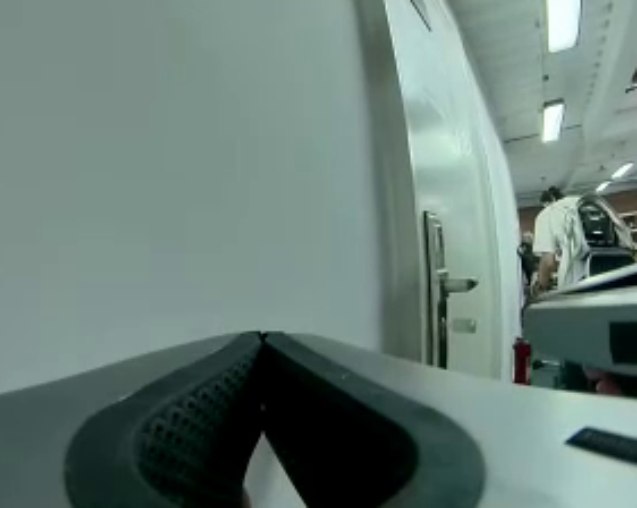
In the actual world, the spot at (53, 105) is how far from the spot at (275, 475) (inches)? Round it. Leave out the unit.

11

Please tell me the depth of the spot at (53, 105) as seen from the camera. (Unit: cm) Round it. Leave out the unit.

12

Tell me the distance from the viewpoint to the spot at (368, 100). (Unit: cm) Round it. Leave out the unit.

43

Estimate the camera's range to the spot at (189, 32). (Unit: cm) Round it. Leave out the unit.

18

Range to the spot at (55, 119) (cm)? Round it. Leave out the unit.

12

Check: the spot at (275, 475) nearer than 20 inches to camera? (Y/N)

Y

